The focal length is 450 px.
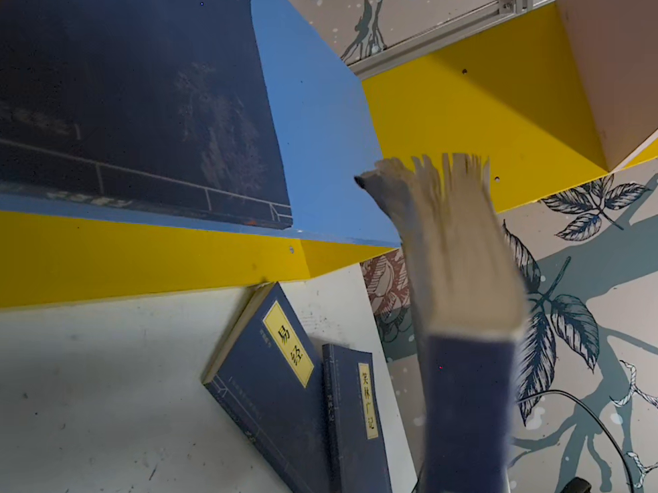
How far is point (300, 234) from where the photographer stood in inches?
12.09

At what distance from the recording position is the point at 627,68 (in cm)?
32.7

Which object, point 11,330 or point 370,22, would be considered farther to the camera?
point 370,22

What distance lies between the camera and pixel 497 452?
0.05 m

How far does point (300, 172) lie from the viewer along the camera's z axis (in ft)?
1.06

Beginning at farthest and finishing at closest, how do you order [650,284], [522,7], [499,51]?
1. [522,7]
2. [650,284]
3. [499,51]

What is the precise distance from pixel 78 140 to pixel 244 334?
295 millimetres

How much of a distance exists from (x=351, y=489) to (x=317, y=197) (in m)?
0.33

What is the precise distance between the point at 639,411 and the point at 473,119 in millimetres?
536

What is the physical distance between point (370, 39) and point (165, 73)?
2.303ft

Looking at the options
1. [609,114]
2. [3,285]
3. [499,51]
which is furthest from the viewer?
[499,51]

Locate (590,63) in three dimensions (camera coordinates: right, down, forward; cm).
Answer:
(26.6, -17.7, 41.9)

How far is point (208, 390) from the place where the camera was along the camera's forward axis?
397 mm

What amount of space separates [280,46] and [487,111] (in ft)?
0.88

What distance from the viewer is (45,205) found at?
16.4 centimetres

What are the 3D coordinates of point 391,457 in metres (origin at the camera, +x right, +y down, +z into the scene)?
(0.098, 0.302, 0.679)

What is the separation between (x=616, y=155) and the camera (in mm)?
415

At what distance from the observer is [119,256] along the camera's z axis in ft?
1.16

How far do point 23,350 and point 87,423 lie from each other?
52mm

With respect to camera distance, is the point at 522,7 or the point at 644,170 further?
the point at 522,7

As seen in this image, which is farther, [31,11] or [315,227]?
[315,227]

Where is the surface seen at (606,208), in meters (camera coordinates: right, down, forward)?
(0.469, -0.062, 0.682)

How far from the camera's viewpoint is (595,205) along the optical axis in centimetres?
69.1
